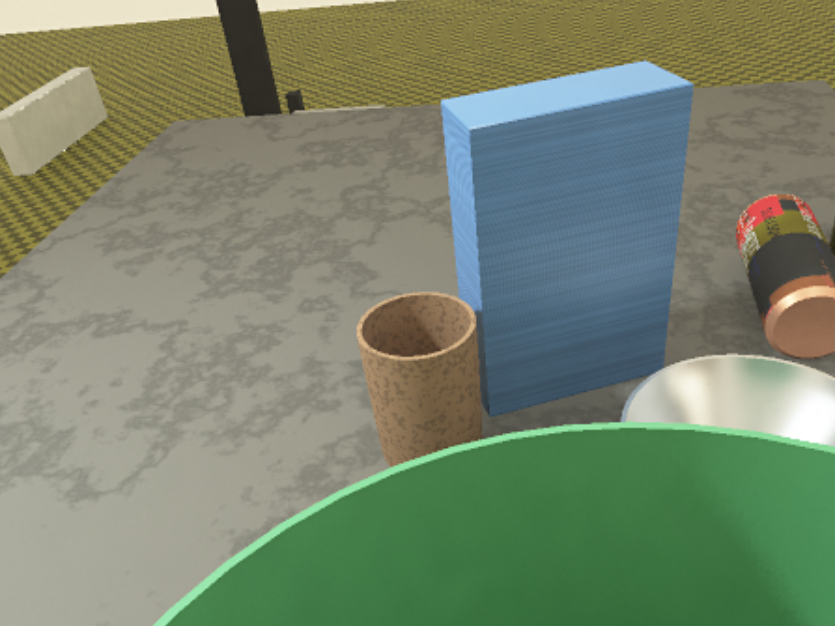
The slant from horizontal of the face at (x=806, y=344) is 90 deg.
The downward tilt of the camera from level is 33 deg.
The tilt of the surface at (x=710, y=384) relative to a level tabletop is 55 deg.
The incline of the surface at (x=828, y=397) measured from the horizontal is 58 deg.
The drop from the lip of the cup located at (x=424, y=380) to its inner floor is 77 mm.
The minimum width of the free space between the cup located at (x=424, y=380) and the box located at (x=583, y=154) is 8 mm.
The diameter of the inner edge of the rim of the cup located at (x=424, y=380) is 57 mm.
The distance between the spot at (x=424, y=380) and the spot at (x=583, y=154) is 137 mm.
